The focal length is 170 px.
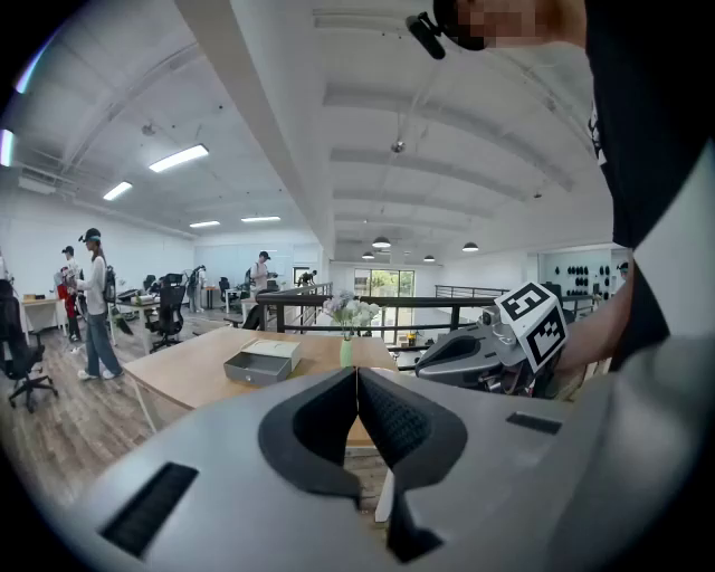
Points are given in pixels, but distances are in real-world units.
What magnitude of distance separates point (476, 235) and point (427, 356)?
709.6 cm

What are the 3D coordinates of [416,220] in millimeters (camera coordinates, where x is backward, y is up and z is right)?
(-5380, 2272, 2038)

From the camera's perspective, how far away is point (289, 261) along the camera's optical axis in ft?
17.724

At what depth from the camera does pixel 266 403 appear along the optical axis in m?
0.061

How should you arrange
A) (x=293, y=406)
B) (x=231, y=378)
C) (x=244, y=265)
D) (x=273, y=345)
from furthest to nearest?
(x=244, y=265), (x=273, y=345), (x=231, y=378), (x=293, y=406)

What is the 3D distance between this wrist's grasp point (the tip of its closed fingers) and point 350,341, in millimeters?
625

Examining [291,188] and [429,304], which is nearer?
[429,304]

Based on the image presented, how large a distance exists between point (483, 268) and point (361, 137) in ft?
18.859

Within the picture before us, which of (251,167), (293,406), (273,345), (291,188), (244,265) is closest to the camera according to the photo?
(293,406)

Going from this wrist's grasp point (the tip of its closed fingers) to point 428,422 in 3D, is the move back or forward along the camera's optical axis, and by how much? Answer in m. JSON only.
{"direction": "back", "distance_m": 0.059}

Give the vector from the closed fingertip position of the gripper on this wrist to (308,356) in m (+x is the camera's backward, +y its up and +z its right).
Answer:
(-0.679, -0.296, -0.245)

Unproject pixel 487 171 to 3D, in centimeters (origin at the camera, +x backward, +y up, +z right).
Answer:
(-288.9, 270.1, 305.8)

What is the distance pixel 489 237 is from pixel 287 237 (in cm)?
706.0

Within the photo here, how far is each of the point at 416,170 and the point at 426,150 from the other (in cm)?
53.2

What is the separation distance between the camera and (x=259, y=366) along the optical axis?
633mm

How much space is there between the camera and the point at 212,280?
15.924ft

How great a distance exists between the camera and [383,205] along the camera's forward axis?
4800 mm

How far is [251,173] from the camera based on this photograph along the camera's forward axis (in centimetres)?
334.4

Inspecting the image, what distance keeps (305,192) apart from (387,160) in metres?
2.399

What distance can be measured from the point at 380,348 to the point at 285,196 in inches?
208.15

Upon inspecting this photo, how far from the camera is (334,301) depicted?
2.405ft

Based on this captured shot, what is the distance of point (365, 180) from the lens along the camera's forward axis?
3.858 metres

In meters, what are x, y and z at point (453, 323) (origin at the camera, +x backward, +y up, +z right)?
(-1.306, -0.311, 0.819)

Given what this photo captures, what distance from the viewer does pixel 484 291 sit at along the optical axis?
17.375ft

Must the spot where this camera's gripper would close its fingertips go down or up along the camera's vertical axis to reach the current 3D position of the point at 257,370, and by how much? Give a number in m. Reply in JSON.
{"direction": "down", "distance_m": 0.298}

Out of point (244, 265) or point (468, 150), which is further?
point (244, 265)

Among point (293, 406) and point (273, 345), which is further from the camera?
point (273, 345)
